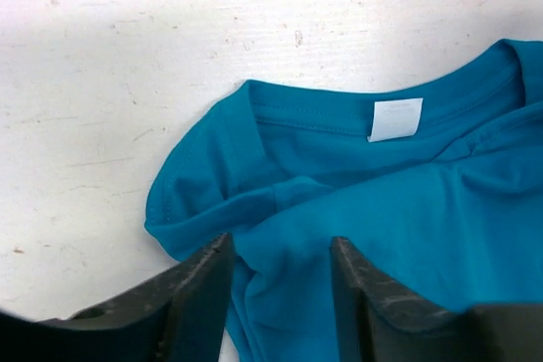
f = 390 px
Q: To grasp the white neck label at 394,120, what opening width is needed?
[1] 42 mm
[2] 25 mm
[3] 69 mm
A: [2] 25 mm
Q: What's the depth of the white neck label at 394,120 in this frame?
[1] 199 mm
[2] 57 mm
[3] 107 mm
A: [1] 199 mm
